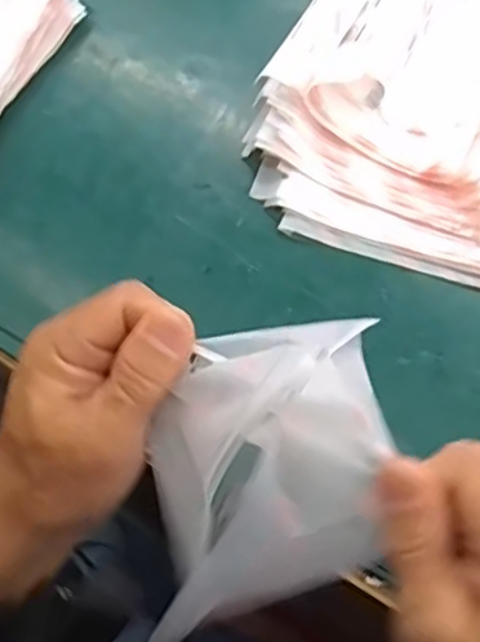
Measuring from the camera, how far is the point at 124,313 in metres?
0.292

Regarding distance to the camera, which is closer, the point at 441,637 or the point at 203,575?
the point at 441,637

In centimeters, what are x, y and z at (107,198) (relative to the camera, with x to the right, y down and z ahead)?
(-8.3, -7.7, 45.8)

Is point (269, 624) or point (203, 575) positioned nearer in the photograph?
point (203, 575)

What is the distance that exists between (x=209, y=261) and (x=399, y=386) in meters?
0.137

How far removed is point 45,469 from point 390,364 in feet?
0.673

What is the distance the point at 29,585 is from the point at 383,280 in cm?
25.0

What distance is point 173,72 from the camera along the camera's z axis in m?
0.488

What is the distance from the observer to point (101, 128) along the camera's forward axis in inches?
18.81

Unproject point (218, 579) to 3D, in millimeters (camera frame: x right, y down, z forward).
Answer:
(-8, 102, 283)

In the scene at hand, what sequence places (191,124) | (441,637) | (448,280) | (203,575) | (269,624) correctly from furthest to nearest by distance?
1. (269,624)
2. (191,124)
3. (448,280)
4. (203,575)
5. (441,637)

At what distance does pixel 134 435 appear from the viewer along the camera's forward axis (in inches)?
11.28

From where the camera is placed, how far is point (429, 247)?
16.66 inches

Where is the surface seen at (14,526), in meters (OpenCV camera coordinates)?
(-0.090, 0.082, 0.292)

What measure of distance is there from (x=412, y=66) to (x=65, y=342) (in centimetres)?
28.2

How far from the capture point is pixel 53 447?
0.283 meters

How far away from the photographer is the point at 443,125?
433 mm

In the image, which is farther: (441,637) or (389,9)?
(389,9)

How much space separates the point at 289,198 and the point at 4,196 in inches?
7.26

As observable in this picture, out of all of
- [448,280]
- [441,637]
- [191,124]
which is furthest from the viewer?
[191,124]

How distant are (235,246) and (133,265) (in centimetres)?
6.3

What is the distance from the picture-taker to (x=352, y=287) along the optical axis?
424 millimetres

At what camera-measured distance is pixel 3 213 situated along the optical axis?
46.5 centimetres
